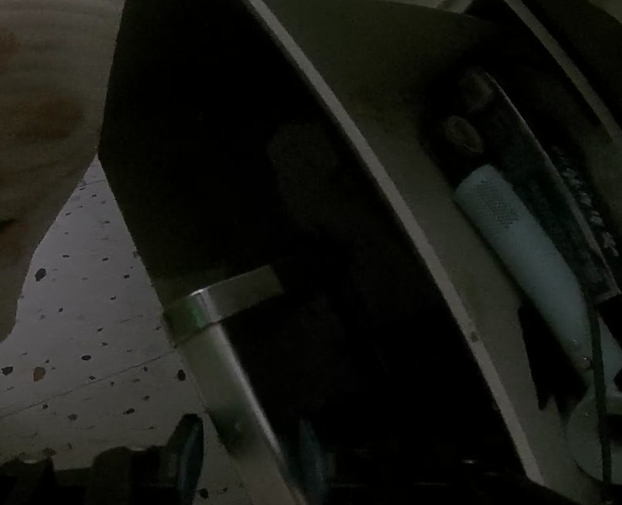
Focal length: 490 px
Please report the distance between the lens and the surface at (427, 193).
The camera is 31.7 centimetres from the surface at (427, 193).
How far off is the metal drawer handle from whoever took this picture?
11.1 centimetres, roughly.
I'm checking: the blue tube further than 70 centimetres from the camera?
no
